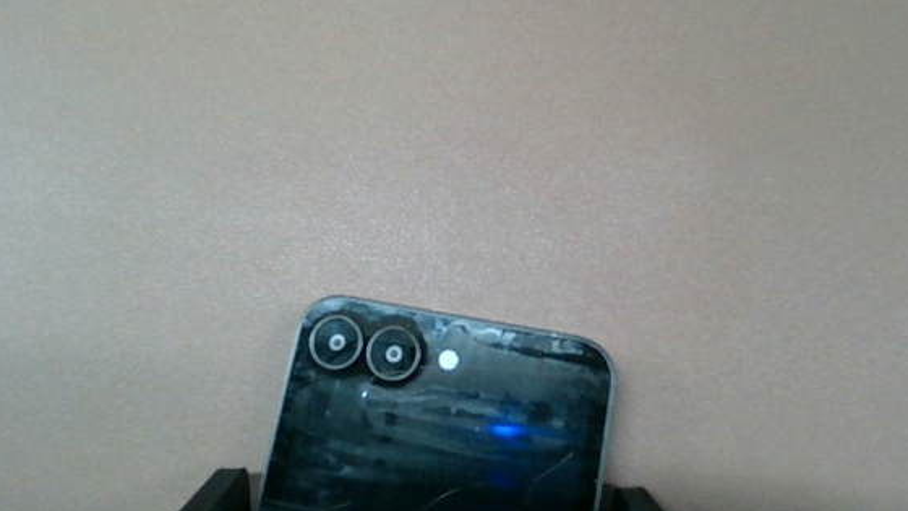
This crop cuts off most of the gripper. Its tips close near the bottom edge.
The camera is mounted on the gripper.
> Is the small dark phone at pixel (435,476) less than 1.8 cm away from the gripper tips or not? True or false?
False.
